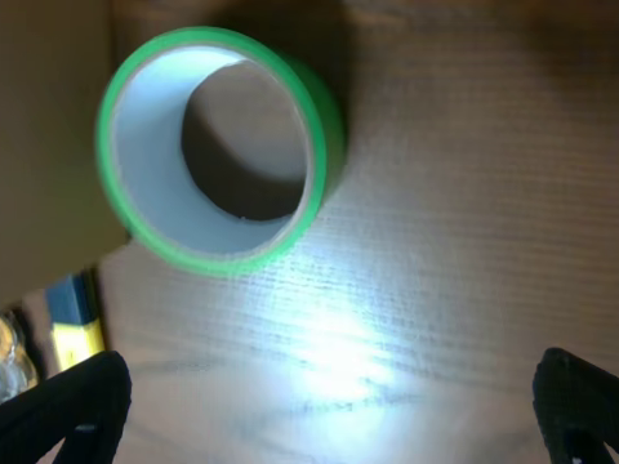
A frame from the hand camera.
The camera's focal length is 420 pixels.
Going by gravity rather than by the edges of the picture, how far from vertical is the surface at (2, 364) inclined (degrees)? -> 87
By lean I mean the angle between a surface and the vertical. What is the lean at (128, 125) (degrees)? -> 1
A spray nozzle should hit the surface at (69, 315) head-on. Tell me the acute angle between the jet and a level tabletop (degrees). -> 88
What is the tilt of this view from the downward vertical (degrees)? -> 21
